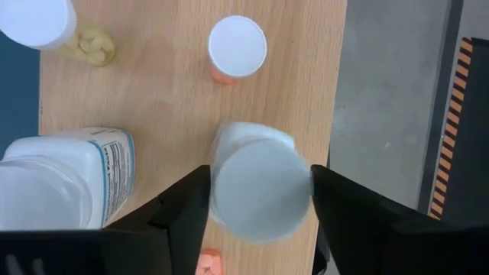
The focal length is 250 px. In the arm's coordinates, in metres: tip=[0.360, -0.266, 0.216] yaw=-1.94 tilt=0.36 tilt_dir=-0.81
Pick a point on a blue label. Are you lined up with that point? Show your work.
Blue label: at (118, 174)
Where the gripper would land: (266, 177)
Gap right in the picture ≈ -0.071 m
Gap up in the picture ≈ -0.004 m
Picture right, in the arm's axes = (cos(yaw), sin(yaw)) = (cos(-1.94), sin(-1.94)) = (-0.361, -0.933)
Picture up, in the arm's axes = (-sin(yaw), cos(yaw)) = (0.933, -0.361)
Move = gap right · picture right + gap up · picture up = -0.071 · (-0.361, -0.933) + (-0.004) · (0.933, -0.361) = (0.022, 0.068) m
Target = tip + move = (0.360, -0.266) + (0.022, 0.068) = (0.382, -0.198) m
Length of the move = √(0.022² + 0.068²) = 0.071 m
Lined up (within 0.02 m)? 0.071 ≥ 0.02, so no
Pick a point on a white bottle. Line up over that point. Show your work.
White bottle: at (262, 187)
Where the gripper would land: (266, 177)
Gap right in the picture ≈ -0.005 m
Gap up in the picture ≈ -0.001 m
Picture right, in the arm's axes = (cos(yaw), sin(yaw)) = (cos(-1.94), sin(-1.94)) = (-0.361, -0.933)
Picture up, in the arm's axes = (-sin(yaw), cos(yaw)) = (0.933, -0.361)
Move = gap right · picture right + gap up · picture up = -0.005 · (-0.361, -0.933) + (-0.001) · (0.933, -0.361) = (0.001, 0.005) m
Target = tip + move = (0.360, -0.266) + (0.001, 0.005) = (0.361, -0.261) m
Length of the move = √(0.001² + 0.005²) = 0.005 m
Lined up before the move (within 0.02 m)? 0.005 < 0.02, so yes
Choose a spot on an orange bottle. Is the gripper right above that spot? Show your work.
Orange bottle: at (237, 50)
Where the gripper would land: (266, 177)
Gap right in the picture ≈ -0.013 m
Gap up in the picture ≈ 0.055 m
Picture right, in the arm's axes = (cos(yaw), sin(yaw)) = (cos(-1.94), sin(-1.94)) = (-0.361, -0.933)
Picture up, in the arm's axes = (-sin(yaw), cos(yaw)) = (0.933, -0.361)
Move = gap right · picture right + gap up · picture up = -0.013 · (-0.361, -0.933) + 0.055 · (0.933, -0.361) = (0.056, -0.008) m
Target = tip + move = (0.360, -0.266) + (0.056, -0.008) = (0.416, -0.274) m
Length of the move = √(0.056² + (-0.008)²) = 0.057 m
Lined up (within 0.02 m)? 0.057 ≥ 0.02, so no
